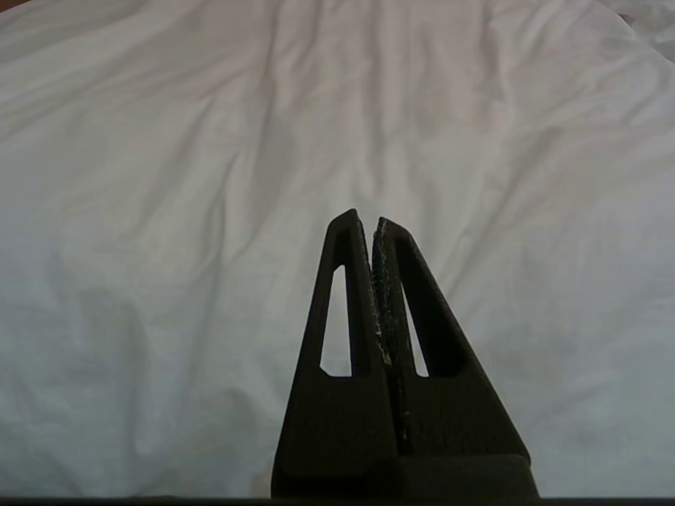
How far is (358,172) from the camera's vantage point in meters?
0.452

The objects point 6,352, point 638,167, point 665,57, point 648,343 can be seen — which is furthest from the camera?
point 665,57

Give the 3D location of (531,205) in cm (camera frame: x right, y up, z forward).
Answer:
(16.8, 4.2, 41.3)

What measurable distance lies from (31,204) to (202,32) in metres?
0.497

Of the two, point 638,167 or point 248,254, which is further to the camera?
point 638,167

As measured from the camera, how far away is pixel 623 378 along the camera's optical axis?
348 millimetres

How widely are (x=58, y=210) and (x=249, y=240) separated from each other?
0.192m

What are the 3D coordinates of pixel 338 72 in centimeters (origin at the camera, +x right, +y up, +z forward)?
(0.1, 24.9, 65.3)

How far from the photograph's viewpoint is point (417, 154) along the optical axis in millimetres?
475

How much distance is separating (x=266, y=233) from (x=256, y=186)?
7.1cm

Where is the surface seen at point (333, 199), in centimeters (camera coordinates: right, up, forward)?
(-0.4, 4.9, 42.8)

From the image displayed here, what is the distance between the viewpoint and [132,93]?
58.4 cm

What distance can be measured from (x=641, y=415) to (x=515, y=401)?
8.8 centimetres

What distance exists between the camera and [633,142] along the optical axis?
18.96 inches

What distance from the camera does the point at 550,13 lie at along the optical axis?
0.901m

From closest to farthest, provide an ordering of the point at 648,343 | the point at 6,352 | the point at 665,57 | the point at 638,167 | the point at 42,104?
the point at 648,343 < the point at 6,352 < the point at 638,167 < the point at 42,104 < the point at 665,57

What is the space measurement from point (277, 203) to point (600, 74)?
21.22 inches

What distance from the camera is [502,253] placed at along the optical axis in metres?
0.388

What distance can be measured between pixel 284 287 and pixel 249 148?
0.202 metres

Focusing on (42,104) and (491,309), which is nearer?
(491,309)

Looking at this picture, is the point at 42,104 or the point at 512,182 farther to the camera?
the point at 42,104

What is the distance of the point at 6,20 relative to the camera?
85.8cm

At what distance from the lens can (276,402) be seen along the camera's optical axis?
0.369 metres
